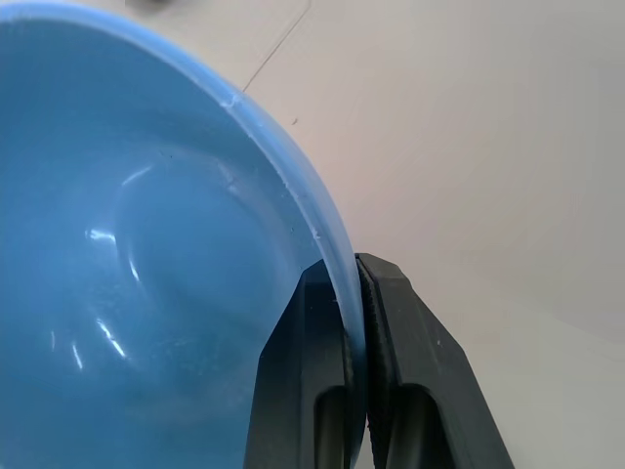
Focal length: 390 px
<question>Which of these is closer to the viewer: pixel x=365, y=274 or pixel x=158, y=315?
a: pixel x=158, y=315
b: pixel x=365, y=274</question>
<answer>b</answer>
